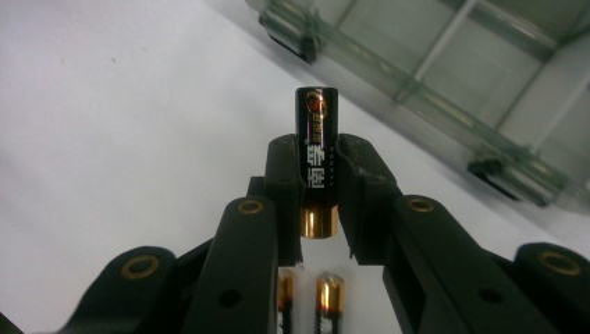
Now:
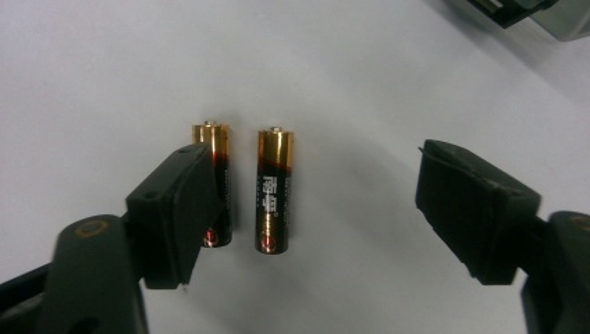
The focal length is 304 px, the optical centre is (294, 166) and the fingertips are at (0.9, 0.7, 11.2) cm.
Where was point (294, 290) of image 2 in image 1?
out of view
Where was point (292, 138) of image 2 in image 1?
[343, 286]
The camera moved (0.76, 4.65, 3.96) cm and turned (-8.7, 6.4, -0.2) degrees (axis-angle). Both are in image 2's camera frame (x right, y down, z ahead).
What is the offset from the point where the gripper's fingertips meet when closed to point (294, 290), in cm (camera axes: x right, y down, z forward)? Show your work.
In image 1: out of view, so can't triangulate
Depth by eye: about 13.7 cm
Right of the camera = (x - centre x) * depth / focal length = (294 - 294) * 13.7 / 304 = 0.0 cm
Down from the camera = (y - centre y) * depth / focal length = (290 - 166) * 13.7 / 304 = 5.6 cm
Offset = (right, down, depth) - fingertips = (0.0, 5.6, 13.7) - (0.9, 0.7, 11.2) = (-0.9, 4.9, 2.5) cm
Between the fingers? no
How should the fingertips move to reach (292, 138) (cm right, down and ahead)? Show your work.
In image 1: (343, 286)
Lens distortion: small
Without the rotation = (343, 286) rotated by (8.7, -6.4, 0.2) degrees = (307, 234)
Parallax in y = 234 - 138 = 96 px
Pixels from centre = 234 - 166 = 68 px
Depth = (focal length * move down - pixels from centre * move ahead) / parallax = (304 * 4.65 - 68 * 3.96) / 96 = (1413.6 - 269.28) / 96 = 1144.32 / 96 = 11.9 cm
Right of the camera = (x - centre x) * depth / focal length = (292 - 294) * 11.9 / 304 = -0.1 cm
Down from the camera = (y - centre y) * depth / focal length = (138 - 166) * 11.9 / 304 = -1.1 cm
Offset = (right, down, depth) - fingertips = (-0.1, -1.1, 11.9) - (0.9, 0.7, 11.2) = (-1.0, -1.8, 0.7) cm
Between the fingers? maybe
